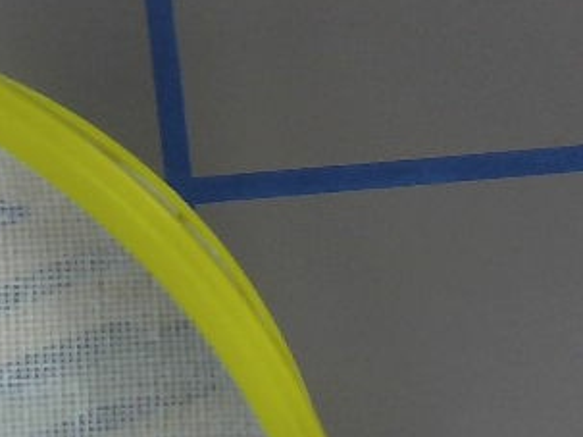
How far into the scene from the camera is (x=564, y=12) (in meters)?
0.35

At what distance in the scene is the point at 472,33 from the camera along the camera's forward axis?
1.125ft

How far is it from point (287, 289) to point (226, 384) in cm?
13.6

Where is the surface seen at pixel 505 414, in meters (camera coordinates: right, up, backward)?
(0.080, -0.074, -0.329)

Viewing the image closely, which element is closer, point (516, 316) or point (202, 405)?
point (202, 405)

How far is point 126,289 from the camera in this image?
0.20m

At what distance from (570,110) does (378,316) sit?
0.350ft

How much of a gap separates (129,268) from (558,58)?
0.700ft

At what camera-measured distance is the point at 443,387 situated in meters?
0.33

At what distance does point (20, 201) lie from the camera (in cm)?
19.7

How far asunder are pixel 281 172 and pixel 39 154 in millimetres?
194

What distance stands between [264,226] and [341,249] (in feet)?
0.10

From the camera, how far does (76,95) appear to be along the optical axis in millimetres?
334

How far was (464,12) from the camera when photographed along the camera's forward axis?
1.127ft

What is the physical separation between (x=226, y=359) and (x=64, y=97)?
0.21m

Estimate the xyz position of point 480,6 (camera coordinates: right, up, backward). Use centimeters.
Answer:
(7.1, 7.9, -34.4)

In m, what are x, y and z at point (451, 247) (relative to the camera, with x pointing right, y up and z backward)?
(0.060, -0.011, -0.334)

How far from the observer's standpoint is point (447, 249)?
33.4 centimetres

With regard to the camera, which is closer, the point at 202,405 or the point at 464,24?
the point at 202,405

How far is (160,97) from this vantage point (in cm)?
33.5

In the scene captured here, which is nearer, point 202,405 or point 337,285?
point 202,405
